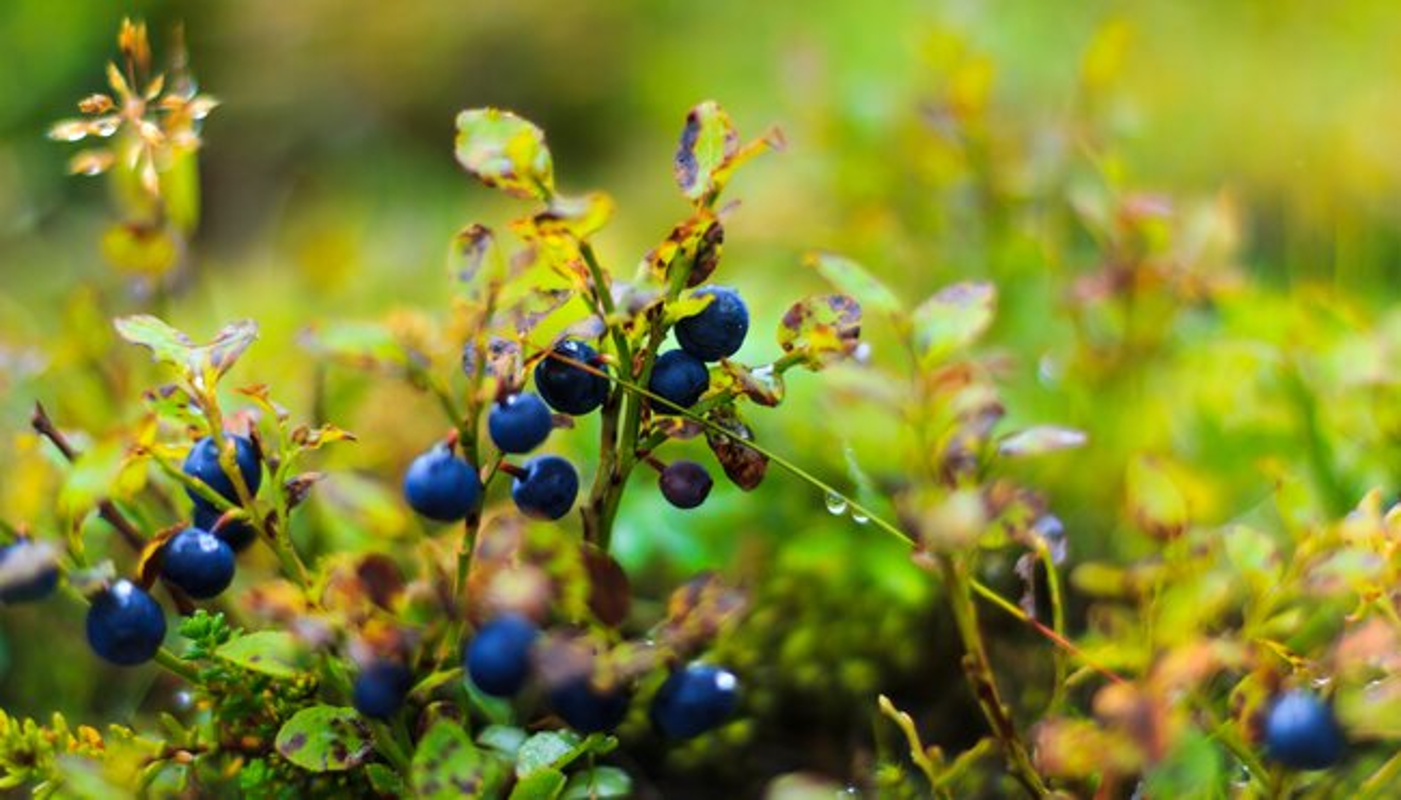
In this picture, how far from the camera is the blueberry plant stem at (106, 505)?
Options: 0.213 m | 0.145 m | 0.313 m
0.213 m
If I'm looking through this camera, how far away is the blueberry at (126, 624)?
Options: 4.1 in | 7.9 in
7.9 in
